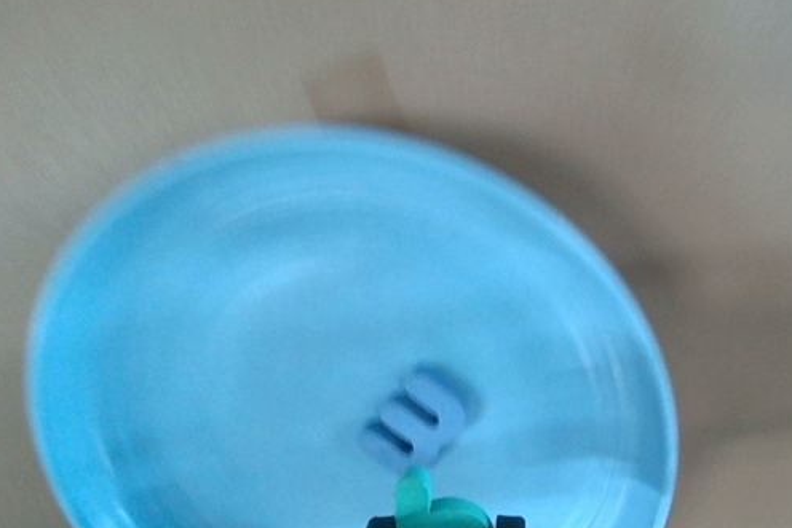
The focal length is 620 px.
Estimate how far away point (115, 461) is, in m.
0.206
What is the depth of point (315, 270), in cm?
18.7
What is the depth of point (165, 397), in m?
0.203
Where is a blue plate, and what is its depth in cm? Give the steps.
Location: (211, 327)
Opposite edges: (28, 383), (663, 365)
Span in the image = sqrt((663 - 28)^2 + (383 - 365)^2) = 635 px
Real span: about 18.6 cm
Depth = focal length * real span / span in the image = 620 * 18.6 / 635 = 18.2 cm
